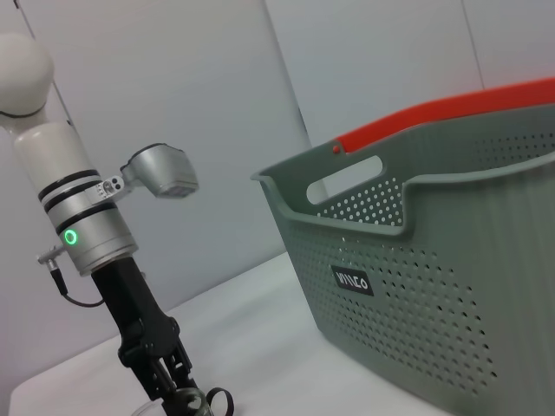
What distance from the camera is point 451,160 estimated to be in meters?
0.64

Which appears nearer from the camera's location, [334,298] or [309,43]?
[334,298]

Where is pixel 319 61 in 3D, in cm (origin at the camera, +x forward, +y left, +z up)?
(82.9, -5.8, 23.5)

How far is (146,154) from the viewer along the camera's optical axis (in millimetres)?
460

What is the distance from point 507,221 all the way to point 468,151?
0.35 meters

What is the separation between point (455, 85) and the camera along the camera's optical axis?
0.62m

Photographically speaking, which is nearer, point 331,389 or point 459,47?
point 331,389

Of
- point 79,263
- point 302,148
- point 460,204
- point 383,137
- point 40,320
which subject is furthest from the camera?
point 302,148

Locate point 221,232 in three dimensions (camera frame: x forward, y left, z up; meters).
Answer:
(0.893, 0.104, -0.038)

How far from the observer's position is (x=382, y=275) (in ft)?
1.30

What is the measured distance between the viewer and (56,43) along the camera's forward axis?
78.0 cm

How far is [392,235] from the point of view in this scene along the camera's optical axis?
1.164 feet

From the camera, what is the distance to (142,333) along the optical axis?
461mm

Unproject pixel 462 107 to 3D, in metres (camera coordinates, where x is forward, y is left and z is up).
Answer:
(0.599, -0.204, 0.116)

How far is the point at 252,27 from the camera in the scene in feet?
2.92

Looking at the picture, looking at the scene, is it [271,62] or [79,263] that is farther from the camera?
[271,62]

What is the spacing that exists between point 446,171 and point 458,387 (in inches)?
13.06

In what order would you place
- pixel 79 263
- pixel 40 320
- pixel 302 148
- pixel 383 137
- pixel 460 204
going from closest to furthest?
1. pixel 460 204
2. pixel 79 263
3. pixel 383 137
4. pixel 40 320
5. pixel 302 148

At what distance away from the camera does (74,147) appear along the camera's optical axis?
19.06 inches

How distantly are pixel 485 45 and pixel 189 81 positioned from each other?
0.47 m

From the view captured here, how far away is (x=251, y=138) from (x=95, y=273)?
1.598ft

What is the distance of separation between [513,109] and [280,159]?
455 mm

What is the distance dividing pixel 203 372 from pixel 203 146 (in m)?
0.39
